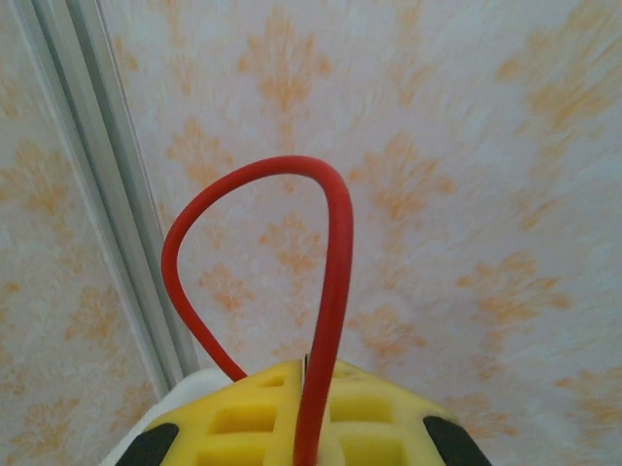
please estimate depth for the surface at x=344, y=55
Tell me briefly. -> 7.9 inches.
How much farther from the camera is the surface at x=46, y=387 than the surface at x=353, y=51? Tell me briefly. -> by 3.8 inches
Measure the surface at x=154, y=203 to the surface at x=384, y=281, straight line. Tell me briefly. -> About 7.9 inches.
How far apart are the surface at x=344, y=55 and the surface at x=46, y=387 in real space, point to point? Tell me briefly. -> Just about 12.8 inches.
